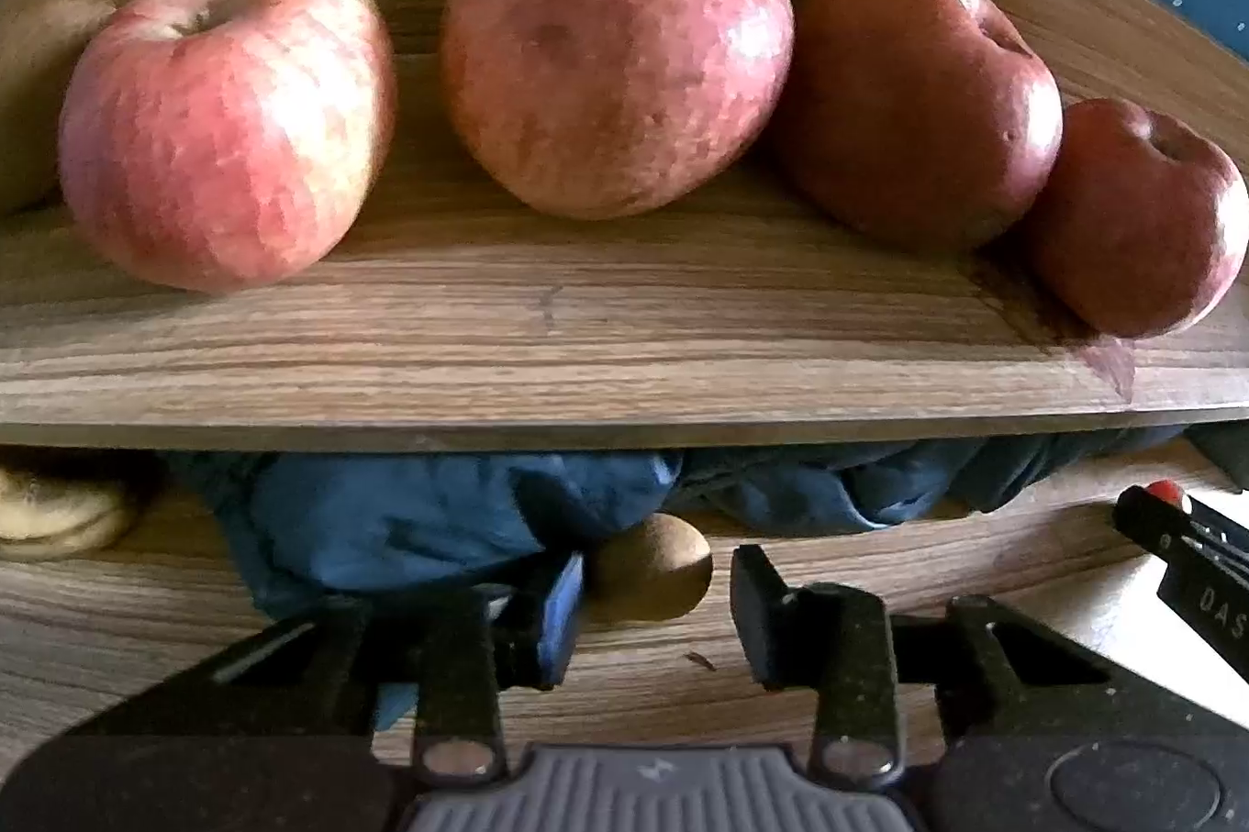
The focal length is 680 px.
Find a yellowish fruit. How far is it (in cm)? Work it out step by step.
Pixel: (653, 572)
Edge pixels: (648, 517), (650, 620)
Apparent span = √((650 − 648)² + (620 − 517)²) = 103 px
Real span ≈ 2.3 cm
Distance from the camera = focal length × real span ÷ apparent span = 680 × 2.3 ÷ 103 = 15.2 cm
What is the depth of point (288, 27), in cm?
7.9
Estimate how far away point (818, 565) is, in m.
0.183
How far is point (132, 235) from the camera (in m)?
0.078
